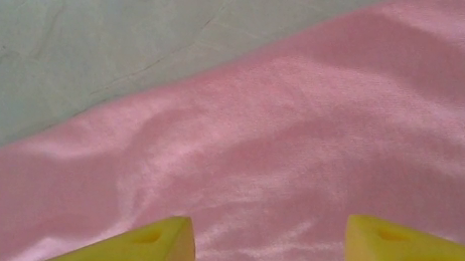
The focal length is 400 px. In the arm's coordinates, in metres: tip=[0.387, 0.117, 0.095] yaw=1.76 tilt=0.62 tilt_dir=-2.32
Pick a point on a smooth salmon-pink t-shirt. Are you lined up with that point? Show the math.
Smooth salmon-pink t-shirt: at (347, 96)
Spot straight below the gripper: (342, 174)
Error right in the image ≈ 0.003 m
Error up in the image ≈ 0.032 m
Image right, in the arm's axes = (cos(yaw), sin(yaw)) = (cos(1.76), sin(1.76)) = (-0.188, 0.982)
Image up, in the arm's axes = (-sin(yaw), cos(yaw)) = (-0.982, -0.188)
Move = error right * image right + error up * image up = 0.003 * (-0.188, 0.982) + 0.032 * (-0.982, -0.188) = (-0.032, -0.003) m
Target = tip + move = (0.387, 0.117) + (-0.032, -0.003) = (0.355, 0.114) m
Distance to move = sqrt((-0.032)^2 + (-0.003)^2) = 0.032 m
Lined up (within 0.02 m)? 0.032 >= 0.02, so no
